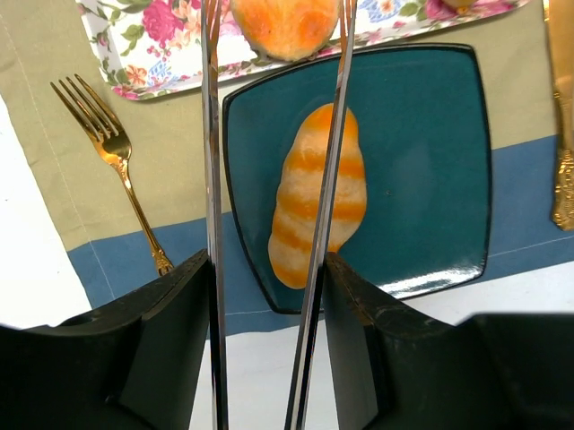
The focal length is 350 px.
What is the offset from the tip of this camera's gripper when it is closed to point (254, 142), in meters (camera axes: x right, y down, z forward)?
(-0.013, -0.069, 0.094)

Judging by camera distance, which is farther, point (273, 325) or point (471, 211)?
point (273, 325)

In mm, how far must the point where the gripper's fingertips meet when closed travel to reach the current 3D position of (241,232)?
116

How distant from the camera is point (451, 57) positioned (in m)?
0.224

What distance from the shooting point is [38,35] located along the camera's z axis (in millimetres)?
240

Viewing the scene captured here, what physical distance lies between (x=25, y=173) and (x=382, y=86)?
0.272 metres

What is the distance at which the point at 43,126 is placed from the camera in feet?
0.843

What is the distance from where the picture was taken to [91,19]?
0.228m

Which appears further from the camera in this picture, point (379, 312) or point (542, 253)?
point (542, 253)

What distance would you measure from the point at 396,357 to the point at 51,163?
293 mm

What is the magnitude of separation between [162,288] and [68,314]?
263mm

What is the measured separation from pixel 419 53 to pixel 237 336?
0.853ft

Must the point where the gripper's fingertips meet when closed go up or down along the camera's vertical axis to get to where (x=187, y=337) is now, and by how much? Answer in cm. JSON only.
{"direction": "down", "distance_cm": 2.0}

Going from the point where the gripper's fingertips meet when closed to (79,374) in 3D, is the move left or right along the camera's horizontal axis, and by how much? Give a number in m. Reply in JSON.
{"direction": "left", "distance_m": 0.025}

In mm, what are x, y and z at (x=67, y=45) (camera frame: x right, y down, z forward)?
(-147, -120, 241)

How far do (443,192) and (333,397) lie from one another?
8.31 inches

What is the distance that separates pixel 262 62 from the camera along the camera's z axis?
0.783 feet

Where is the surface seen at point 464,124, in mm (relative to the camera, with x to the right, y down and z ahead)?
(126, -64, 240)

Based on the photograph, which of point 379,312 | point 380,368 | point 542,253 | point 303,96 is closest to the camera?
point 380,368

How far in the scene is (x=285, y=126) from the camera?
0.242 meters

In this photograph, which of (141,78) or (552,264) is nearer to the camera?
(141,78)

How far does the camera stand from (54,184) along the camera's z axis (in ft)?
0.884

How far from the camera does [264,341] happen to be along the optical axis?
31.0 cm

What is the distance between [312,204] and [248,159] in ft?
0.187

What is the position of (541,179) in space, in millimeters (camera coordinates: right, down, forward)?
(201, -30, 268)

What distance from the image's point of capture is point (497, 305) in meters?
0.300

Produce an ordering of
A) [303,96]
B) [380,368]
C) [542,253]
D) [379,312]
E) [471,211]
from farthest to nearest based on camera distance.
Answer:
[542,253] → [471,211] → [303,96] → [379,312] → [380,368]
